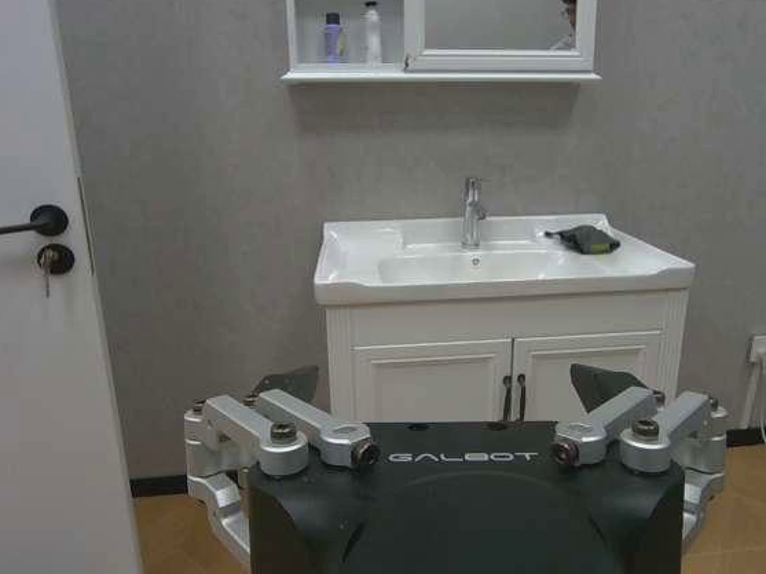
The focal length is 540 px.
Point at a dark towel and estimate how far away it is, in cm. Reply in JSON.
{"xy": [583, 238], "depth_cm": 141.0}
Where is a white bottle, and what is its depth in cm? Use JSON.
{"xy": [371, 35], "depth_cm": 132.4}
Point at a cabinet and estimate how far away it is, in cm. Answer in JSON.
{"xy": [351, 73], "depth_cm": 129.7}
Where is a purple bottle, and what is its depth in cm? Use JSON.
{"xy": [333, 37], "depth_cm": 131.6}
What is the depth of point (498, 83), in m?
1.45
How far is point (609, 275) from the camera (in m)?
1.11
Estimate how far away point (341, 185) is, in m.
1.47
